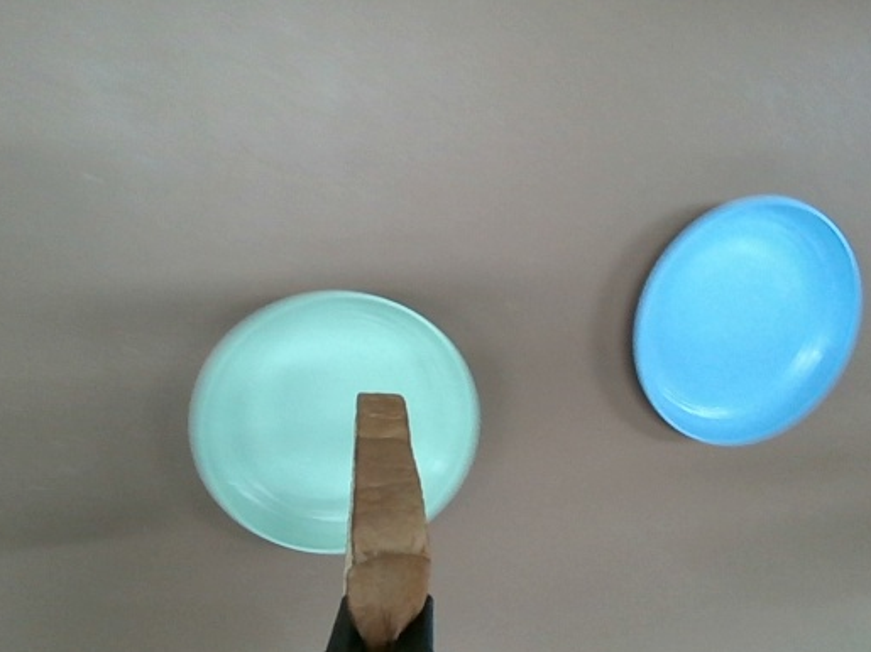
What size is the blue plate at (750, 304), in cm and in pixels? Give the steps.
Real size ~ 19.9 cm
Edge pixels: (690, 436), (805, 205)
Size in the image = sqrt((805 - 690)**2 + (436 - 205)**2) = 258 px
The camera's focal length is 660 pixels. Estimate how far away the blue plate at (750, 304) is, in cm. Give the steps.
Depth = focal length * real size / size in the image = 660 * 19.9 / 258 = 50.9 cm
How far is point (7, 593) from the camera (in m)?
0.480
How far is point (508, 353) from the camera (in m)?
0.508
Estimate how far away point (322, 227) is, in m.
0.453
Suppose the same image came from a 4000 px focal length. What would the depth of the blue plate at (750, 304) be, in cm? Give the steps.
Depth = focal length * real size / size in the image = 4000 * 19.9 / 258 = 308.5 cm
